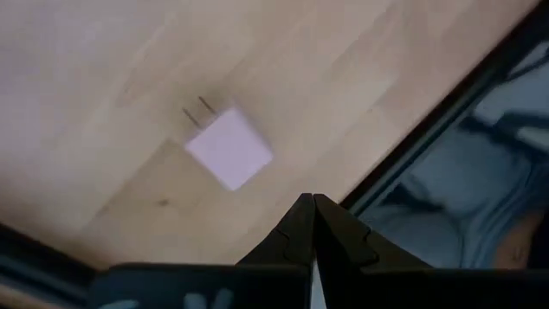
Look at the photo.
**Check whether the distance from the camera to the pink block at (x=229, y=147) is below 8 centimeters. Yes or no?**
no

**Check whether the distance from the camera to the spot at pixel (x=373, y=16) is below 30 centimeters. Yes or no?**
yes

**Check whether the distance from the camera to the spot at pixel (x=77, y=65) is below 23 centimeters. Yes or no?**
yes

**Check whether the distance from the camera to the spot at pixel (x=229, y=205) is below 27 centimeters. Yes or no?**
yes

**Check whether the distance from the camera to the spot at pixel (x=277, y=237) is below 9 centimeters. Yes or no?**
yes

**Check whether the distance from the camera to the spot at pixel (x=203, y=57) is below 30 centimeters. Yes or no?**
yes

